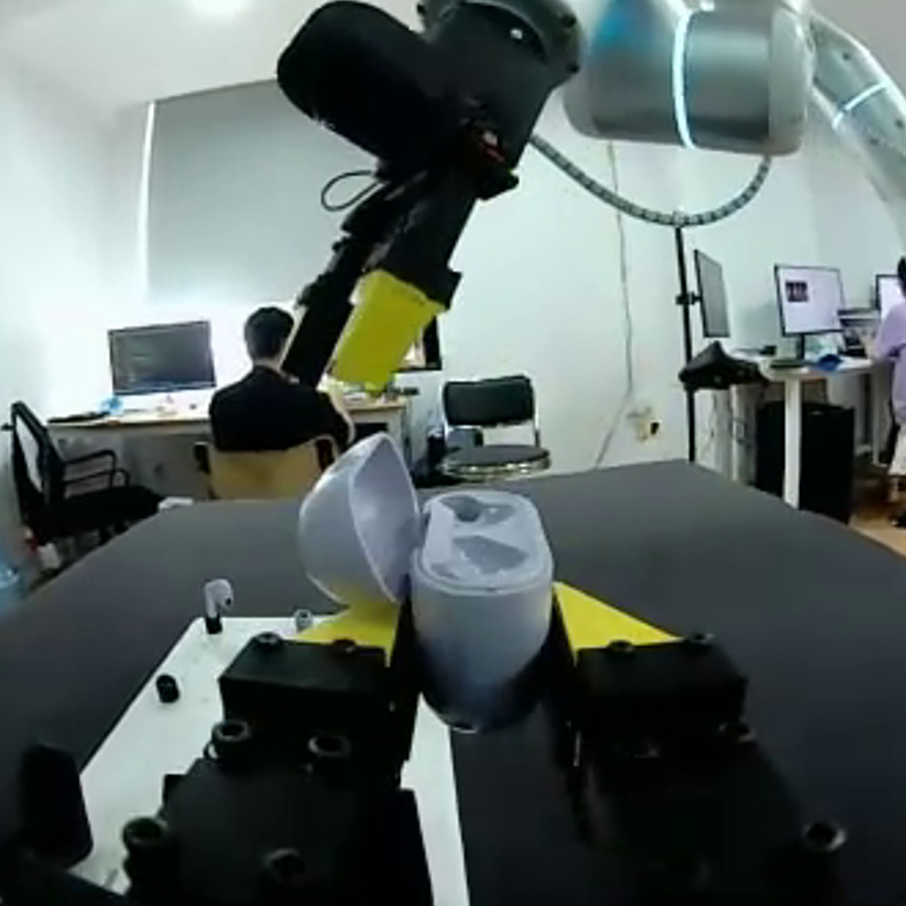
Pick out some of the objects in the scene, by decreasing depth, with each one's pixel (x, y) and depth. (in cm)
- white desk: [874, 377], 281.2 cm
- white desk: [166, 470], 261.9 cm
- computer monitor: [144, 361], 257.0 cm
- computer monitor: [808, 297], 255.9 cm
- computer monitor: [709, 273], 232.1 cm
- black computer tower: [827, 432], 216.3 cm
- black office chair: [473, 404], 205.2 cm
- black office chair: [59, 498], 171.0 cm

